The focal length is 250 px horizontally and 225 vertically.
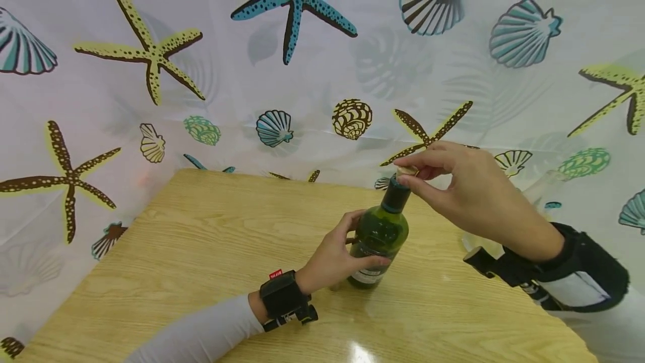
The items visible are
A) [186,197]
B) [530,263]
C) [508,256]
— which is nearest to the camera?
[530,263]

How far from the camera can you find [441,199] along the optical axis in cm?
23.5

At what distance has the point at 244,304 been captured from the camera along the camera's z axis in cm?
33.8

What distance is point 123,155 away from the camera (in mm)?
515

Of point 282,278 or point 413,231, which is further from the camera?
point 413,231

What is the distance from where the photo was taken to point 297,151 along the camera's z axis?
0.61m

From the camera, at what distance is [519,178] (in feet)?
1.97

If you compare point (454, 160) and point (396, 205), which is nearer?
point (454, 160)

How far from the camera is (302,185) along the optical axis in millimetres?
687

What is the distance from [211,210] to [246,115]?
267 mm

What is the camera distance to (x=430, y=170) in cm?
28.5

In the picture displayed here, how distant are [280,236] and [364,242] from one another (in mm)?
243

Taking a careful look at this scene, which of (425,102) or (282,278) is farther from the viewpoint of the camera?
(425,102)

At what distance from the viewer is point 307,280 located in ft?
1.15

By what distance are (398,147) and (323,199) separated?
0.23 m

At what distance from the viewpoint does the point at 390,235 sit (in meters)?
0.36

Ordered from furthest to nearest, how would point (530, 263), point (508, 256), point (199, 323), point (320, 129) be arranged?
point (320, 129) > point (199, 323) > point (508, 256) > point (530, 263)

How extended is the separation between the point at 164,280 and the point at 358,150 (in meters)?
0.49

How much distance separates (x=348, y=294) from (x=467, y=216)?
0.34m

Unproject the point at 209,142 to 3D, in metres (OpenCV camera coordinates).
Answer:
(-0.279, -0.106, 0.632)

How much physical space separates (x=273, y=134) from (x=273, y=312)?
39.7 cm

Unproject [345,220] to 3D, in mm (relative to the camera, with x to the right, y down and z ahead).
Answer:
(38, 67, 388)

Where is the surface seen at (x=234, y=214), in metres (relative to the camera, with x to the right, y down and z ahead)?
(-0.207, 0.089, 0.605)
